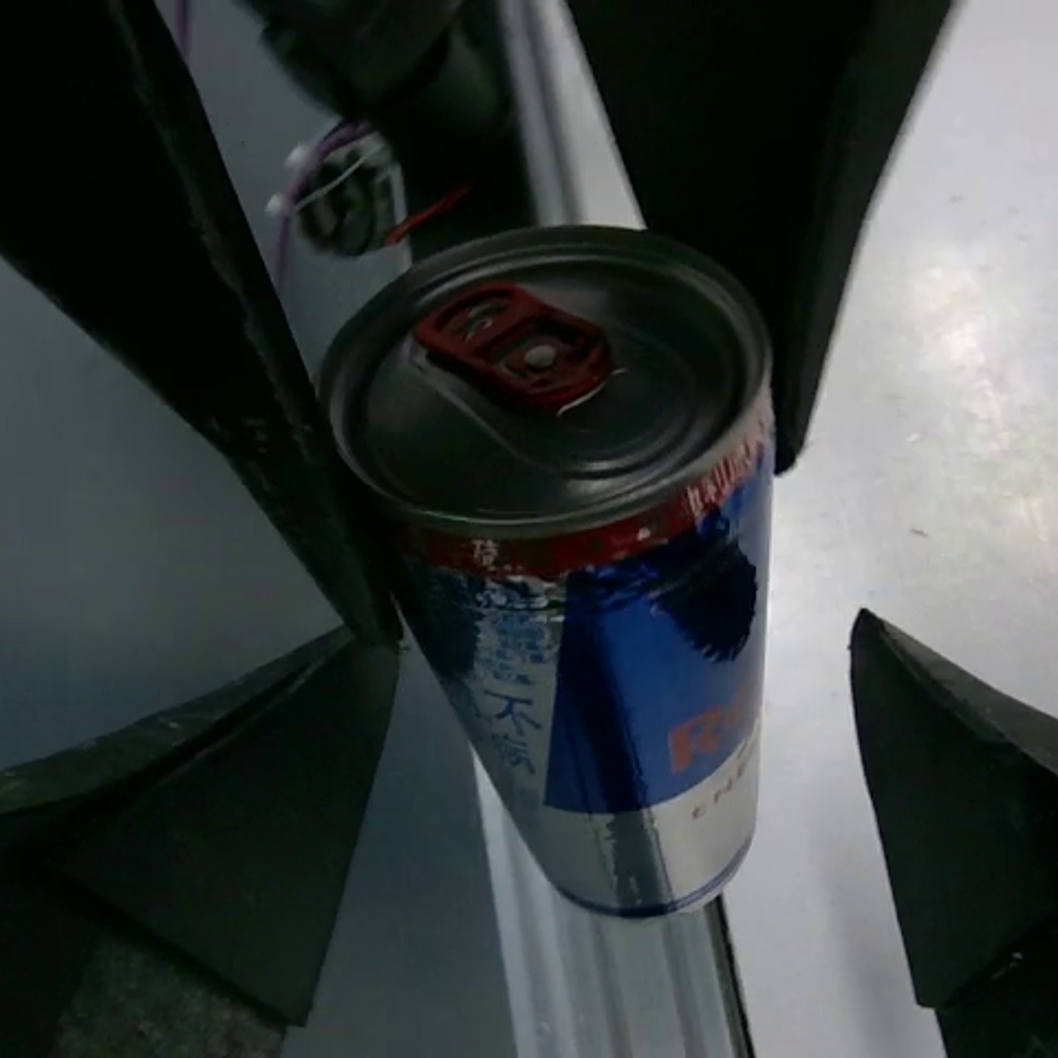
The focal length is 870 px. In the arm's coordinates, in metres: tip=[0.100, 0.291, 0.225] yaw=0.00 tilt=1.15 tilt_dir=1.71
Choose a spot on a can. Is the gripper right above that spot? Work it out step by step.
Can: at (547, 402)
Spot straight below the gripper: (619, 633)
Error right in the image ≈ 0.015 m (as if seen from straight overhead; perspective puts the point's pixel left of the landing spot)
Error up in the image ≈ 0.016 m
Image right, in the arm's axes = (cos(yaw), sin(yaw)) = (cos(0.00), sin(0.00)) = (1.000, 0.000)
Image up, in the arm's axes = (-sin(yaw), cos(yaw)) = (0.000, 1.000)
Move = error right * image right + error up * image up = 0.015 * (1.000, 0.000) + 0.016 * (0.000, 1.000) = (0.015, 0.016) m
Target = tip + move = (0.100, 0.291) + (0.015, 0.016) = (0.115, 0.307) m
Distance to move = sqrt(0.015^2 + 0.016^2) = 0.022 m
Lined up (within 0.02 m)? 0.022 >= 0.02, so no
